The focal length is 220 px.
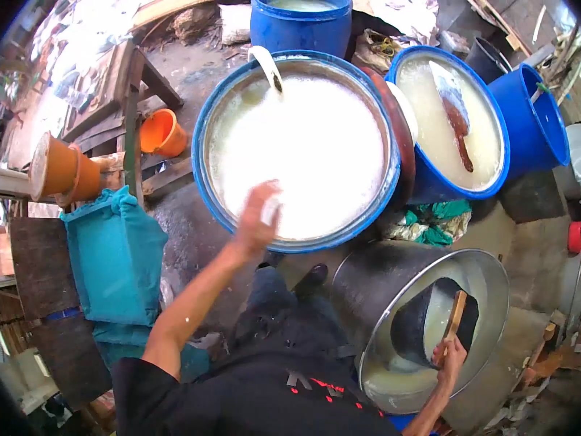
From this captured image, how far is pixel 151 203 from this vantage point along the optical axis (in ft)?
4.681

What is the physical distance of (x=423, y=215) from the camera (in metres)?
1.191

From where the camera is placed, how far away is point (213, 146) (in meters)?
0.640

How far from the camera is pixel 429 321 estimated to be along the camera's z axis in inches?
20.72

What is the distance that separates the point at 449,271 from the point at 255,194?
81.9cm

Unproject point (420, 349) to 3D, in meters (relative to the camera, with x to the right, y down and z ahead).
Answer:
(0.349, 0.362, 0.448)

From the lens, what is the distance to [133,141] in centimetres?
97.6

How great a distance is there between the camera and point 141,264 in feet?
2.353

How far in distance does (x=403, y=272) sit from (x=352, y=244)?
0.712 m

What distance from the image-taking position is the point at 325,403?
7.38 inches

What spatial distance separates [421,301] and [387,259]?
386 millimetres

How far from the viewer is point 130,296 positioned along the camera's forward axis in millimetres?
677

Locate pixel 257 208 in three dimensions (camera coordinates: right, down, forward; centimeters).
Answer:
(-6.0, -1.6, 39.3)

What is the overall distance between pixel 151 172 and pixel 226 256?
1669 mm

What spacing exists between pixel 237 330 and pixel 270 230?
22.5 cm

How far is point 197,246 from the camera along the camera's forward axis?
1.433 m

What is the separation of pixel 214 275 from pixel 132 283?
59.9 cm

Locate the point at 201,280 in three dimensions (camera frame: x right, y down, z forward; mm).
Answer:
(-161, 112, 369)
